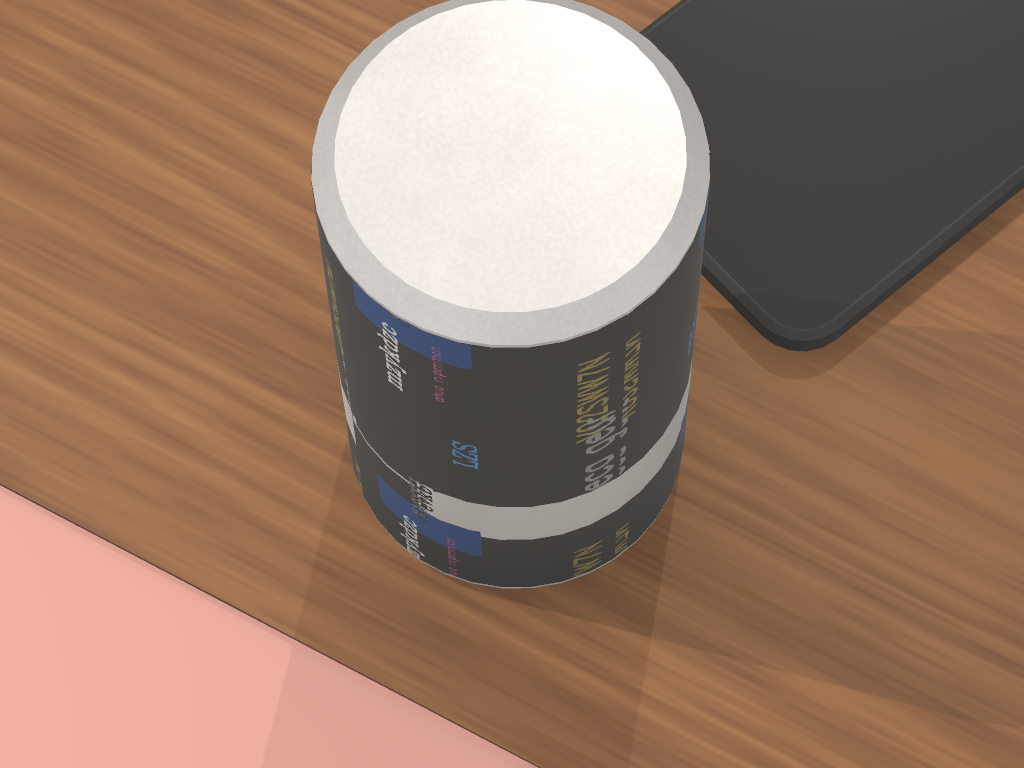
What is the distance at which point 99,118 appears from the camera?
0.672 meters

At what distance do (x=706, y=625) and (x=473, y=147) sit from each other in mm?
135

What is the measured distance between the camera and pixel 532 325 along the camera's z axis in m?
0.519

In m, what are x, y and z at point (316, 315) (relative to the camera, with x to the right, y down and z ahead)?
(-0.040, -0.014, 0.653)

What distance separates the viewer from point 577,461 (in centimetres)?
57.1

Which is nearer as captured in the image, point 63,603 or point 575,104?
point 575,104

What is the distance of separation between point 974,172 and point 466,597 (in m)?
0.136

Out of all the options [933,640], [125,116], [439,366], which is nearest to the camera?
[439,366]

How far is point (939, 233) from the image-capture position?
2.133ft

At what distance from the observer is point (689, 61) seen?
667mm

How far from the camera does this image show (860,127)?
660 millimetres

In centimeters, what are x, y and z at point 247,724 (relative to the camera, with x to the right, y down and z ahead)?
(-5.1, 6.5, 62.0)

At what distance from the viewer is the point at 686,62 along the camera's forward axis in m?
0.666

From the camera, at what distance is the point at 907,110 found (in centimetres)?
66.1

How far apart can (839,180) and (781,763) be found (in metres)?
0.122

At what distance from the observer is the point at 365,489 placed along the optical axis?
0.625 meters

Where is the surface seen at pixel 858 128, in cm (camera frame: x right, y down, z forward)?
(7.1, -5.2, 66.0)

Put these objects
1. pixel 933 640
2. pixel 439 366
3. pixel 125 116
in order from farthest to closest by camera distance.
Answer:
pixel 125 116
pixel 933 640
pixel 439 366

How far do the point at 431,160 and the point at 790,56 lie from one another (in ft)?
0.516

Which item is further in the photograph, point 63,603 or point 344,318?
point 63,603

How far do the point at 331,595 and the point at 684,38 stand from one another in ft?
0.456

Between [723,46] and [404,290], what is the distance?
0.168 m

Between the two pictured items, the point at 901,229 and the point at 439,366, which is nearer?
the point at 439,366
